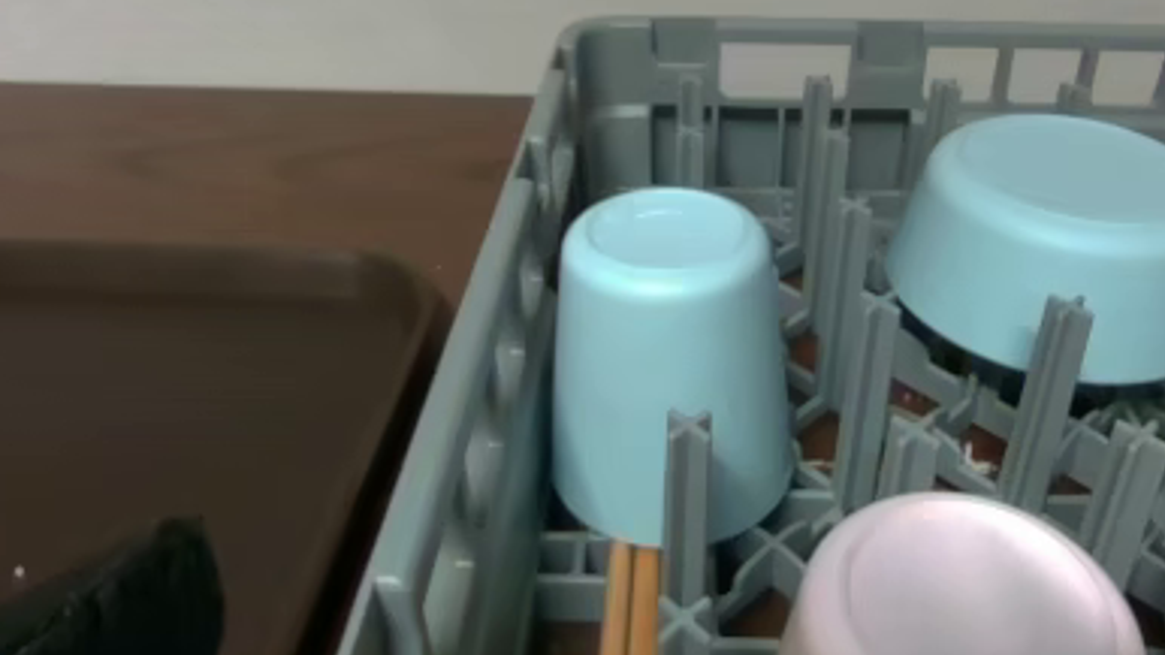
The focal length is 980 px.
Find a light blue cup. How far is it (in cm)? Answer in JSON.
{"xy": [665, 318], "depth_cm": 25.0}
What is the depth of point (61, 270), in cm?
42.9
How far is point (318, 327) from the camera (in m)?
0.41
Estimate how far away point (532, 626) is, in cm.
27.3
